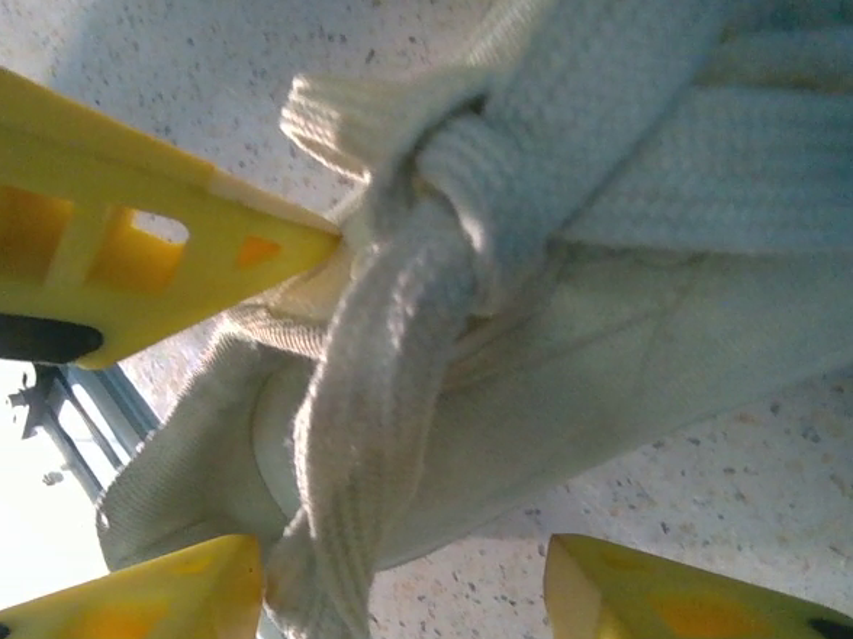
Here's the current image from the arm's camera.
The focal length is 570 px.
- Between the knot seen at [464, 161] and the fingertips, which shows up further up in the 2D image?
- the knot seen at [464, 161]
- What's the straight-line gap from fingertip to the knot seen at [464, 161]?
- 6.4 centimeters
